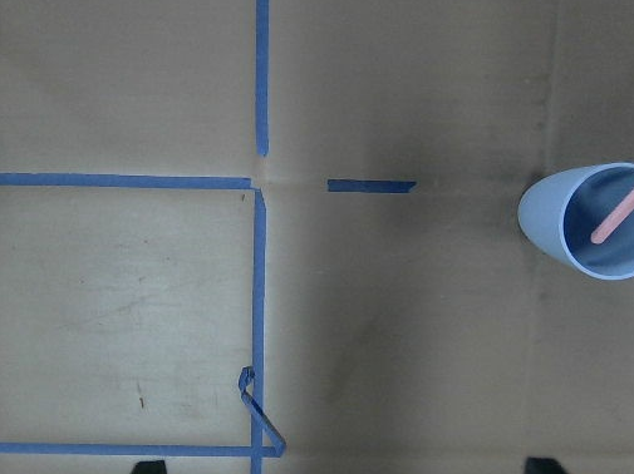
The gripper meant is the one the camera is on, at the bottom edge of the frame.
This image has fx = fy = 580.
Which way to the cup at (546, 223) from the tool tip, left or right?
a: left
b: right
b
Advance the TCP 20 inches along its approach direction: would it remain short of the cup at (546, 223)?
a: No
b: Yes
a
